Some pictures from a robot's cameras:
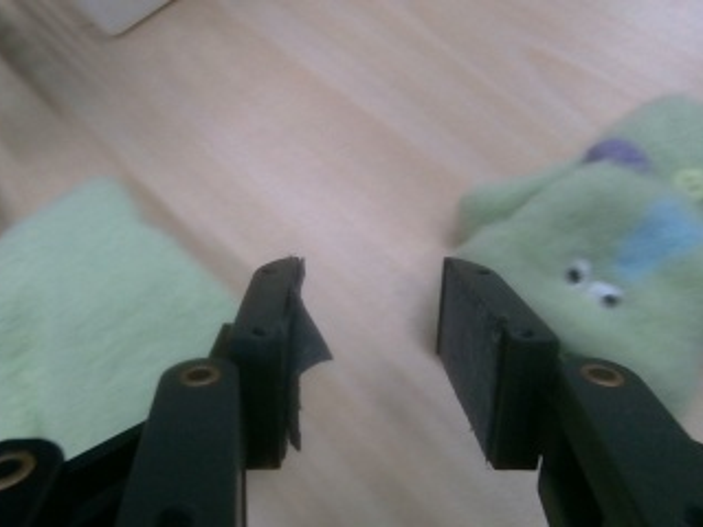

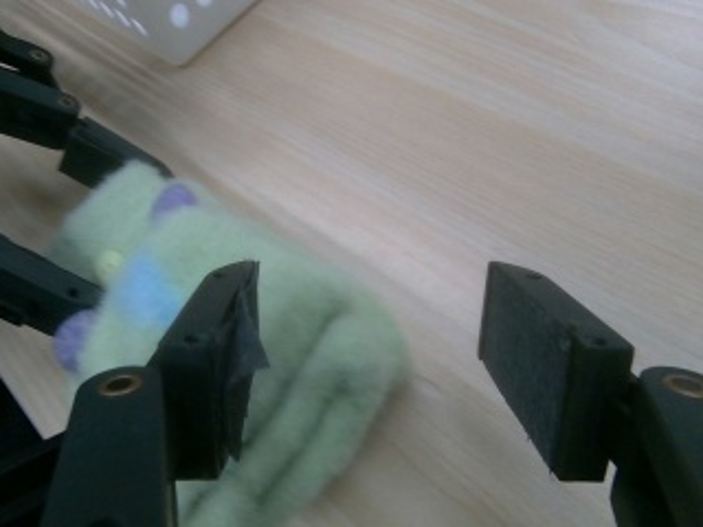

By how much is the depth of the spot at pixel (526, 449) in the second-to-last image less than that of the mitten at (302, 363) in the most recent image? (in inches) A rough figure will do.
2
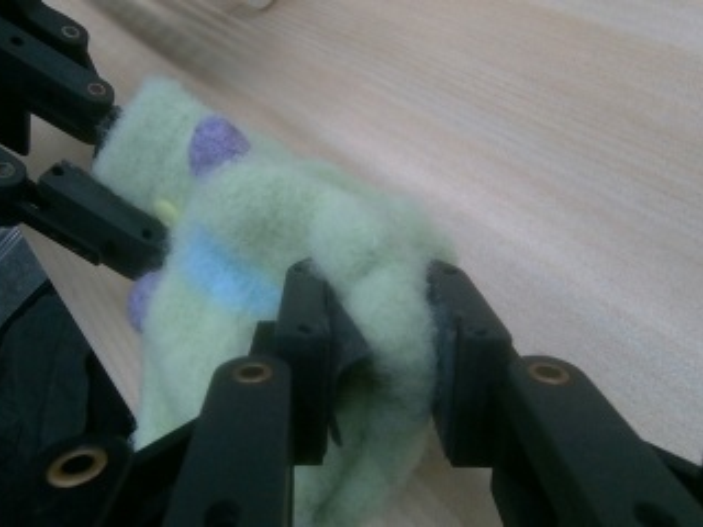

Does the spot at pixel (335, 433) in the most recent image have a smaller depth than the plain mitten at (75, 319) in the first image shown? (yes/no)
Yes
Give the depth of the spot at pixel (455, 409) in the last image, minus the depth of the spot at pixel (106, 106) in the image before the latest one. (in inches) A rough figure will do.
-6
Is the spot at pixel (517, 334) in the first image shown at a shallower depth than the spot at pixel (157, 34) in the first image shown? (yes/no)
Yes
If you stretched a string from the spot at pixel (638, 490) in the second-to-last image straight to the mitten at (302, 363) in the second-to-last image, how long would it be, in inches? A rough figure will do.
3
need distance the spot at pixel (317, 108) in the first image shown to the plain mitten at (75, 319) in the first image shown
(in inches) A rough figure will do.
5
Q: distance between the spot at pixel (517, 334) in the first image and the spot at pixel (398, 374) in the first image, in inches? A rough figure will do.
3
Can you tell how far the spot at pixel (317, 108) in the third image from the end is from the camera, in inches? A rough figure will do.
7
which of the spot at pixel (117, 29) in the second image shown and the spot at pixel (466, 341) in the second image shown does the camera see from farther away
spot at pixel (117, 29) in the second image shown
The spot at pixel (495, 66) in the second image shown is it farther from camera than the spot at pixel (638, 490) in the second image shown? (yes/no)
Yes
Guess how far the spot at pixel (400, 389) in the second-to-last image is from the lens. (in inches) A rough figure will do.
6
